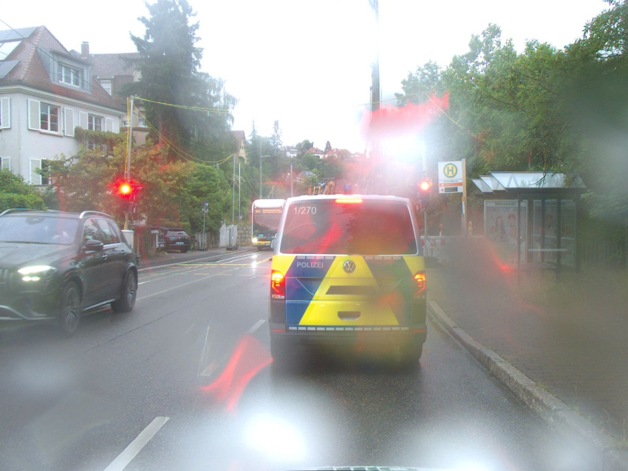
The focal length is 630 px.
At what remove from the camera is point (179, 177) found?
3048cm

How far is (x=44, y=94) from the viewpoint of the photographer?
35.3 metres

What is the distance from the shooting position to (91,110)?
39.3 meters

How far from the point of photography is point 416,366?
22.8 ft

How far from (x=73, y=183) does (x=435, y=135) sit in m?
17.6

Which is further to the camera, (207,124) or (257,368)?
(207,124)

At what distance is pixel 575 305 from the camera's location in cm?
1155

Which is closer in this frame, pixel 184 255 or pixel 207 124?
pixel 184 255

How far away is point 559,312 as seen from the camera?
1125 cm

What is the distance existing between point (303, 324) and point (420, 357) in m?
1.33

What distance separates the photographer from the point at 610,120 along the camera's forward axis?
13481mm

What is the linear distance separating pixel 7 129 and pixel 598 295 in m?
31.8

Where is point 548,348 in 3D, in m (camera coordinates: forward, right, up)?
(7.74, 2.90, -1.33)

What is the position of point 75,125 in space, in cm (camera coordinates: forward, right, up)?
(3794, -1410, 620)

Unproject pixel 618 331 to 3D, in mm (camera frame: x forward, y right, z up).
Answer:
(9059, 4415, -1331)

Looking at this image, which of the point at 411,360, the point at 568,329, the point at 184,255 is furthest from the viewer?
the point at 184,255

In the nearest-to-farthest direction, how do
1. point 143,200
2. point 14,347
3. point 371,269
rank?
point 371,269, point 14,347, point 143,200

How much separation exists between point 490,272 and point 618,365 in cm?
1436

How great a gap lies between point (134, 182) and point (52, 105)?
1141 cm

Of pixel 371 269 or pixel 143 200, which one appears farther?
pixel 143 200

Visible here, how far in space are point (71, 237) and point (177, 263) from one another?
1676 cm

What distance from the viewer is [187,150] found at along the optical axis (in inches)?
1903

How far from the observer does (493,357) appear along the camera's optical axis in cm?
734
